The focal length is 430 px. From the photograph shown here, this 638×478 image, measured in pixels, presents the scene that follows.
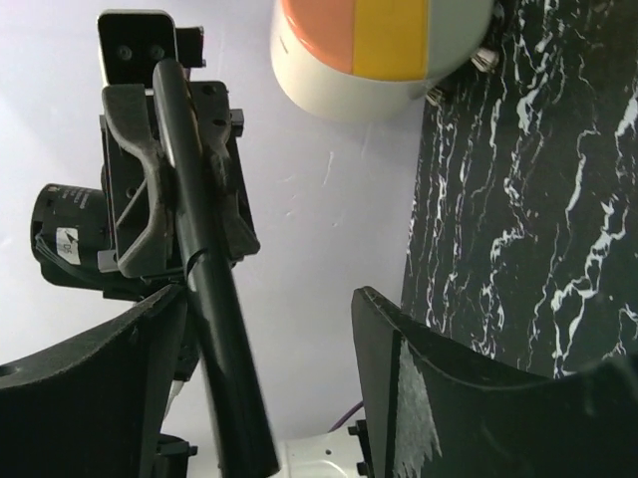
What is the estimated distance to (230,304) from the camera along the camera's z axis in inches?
4.80

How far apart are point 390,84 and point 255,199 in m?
0.314

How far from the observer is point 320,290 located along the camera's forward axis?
2.534 ft

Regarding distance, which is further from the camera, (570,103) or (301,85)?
(301,85)

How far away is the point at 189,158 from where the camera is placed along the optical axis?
0.467 ft

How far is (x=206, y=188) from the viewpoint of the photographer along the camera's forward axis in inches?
5.45

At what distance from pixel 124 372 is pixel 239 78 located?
635 millimetres

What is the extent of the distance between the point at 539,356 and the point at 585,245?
119mm

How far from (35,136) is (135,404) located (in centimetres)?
68.4

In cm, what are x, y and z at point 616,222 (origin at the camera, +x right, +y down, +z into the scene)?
(22.9, -1.3, 34.8)

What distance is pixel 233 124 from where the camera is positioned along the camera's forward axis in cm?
25.2

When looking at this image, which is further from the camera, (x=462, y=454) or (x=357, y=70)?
(x=357, y=70)

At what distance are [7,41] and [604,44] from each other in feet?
2.376

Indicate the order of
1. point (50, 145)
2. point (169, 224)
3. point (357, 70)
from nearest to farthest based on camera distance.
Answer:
point (169, 224) < point (357, 70) < point (50, 145)

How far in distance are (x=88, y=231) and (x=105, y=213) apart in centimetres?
1.6

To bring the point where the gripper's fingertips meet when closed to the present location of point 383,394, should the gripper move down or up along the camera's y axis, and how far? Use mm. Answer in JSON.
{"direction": "down", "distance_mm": 19}

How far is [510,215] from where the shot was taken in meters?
0.476

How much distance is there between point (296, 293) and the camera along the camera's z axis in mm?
766

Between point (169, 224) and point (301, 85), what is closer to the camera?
point (169, 224)

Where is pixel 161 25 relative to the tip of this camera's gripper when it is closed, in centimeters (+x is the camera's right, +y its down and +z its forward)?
(-7.1, -14.0, 9.1)

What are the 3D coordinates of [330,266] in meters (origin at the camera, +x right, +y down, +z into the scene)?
(0.018, 0.048, 0.764)

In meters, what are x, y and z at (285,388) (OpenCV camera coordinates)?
(-0.065, 0.285, 0.814)

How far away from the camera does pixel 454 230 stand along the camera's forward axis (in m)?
0.596

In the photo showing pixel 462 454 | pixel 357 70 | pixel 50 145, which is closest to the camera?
pixel 462 454

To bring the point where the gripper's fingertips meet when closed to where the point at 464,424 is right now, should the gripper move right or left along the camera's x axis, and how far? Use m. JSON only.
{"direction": "right", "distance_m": 0.038}

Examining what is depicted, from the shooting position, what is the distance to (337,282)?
2.539ft

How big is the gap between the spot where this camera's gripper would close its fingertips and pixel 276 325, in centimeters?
64.5
